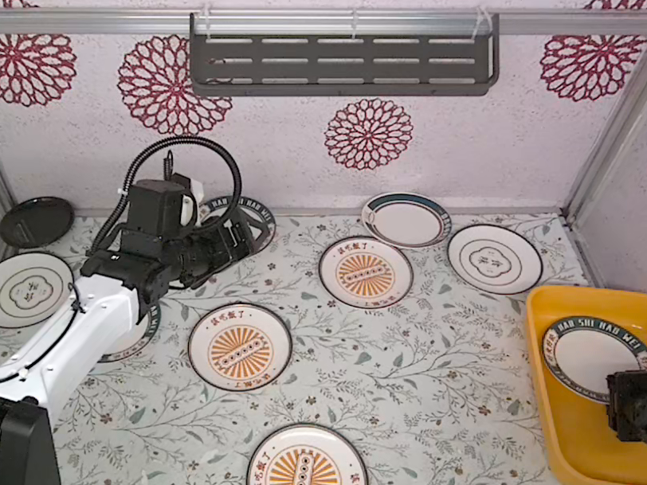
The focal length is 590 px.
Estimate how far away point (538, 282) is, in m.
1.117
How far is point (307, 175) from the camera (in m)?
1.239
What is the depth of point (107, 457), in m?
0.907
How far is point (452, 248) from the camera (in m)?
1.181
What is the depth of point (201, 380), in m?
0.979
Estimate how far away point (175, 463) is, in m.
0.904
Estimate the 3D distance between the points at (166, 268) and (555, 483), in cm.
66.7
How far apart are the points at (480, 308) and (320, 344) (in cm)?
31.1
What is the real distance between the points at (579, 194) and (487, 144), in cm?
24.4
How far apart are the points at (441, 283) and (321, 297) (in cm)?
23.7
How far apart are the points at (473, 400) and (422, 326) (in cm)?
15.7
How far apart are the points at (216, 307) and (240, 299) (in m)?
0.054
